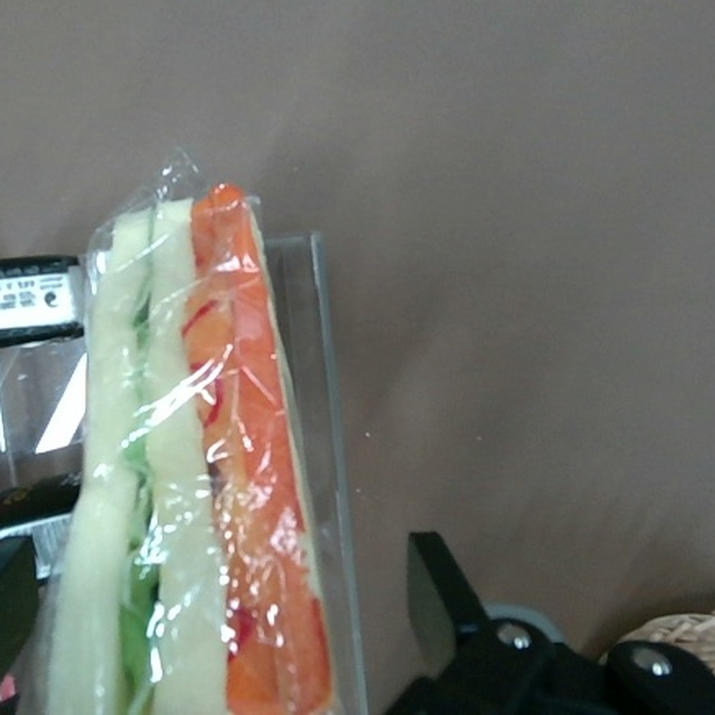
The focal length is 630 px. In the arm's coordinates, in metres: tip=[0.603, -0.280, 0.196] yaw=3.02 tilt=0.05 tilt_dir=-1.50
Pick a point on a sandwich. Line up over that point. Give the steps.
Sandwich: at (212, 471)
Spot straight below the gripper: (228, 539)
Offset right in the image ≈ -0.002 m
Offset up in the image ≈ 0.022 m
Image right, in the arm's axes = (cos(yaw), sin(yaw)) = (cos(3.02), sin(3.02)) = (-0.993, 0.121)
Image up, in the arm's axes = (-sin(yaw), cos(yaw)) = (-0.121, -0.993)
Move = offset right × image right + offset up × image up = -0.002 × (-0.993, 0.121) + 0.022 × (-0.121, -0.993) = (-0.001, -0.022) m
Goal = tip + move = (0.603, -0.280) + (-0.001, -0.022) = (0.602, -0.302) m
Distance to move = √((-0.001)² + (-0.022)²) = 0.022 m
Lined up already (within 0.02 m)? 0.022 ≥ 0.02, so no
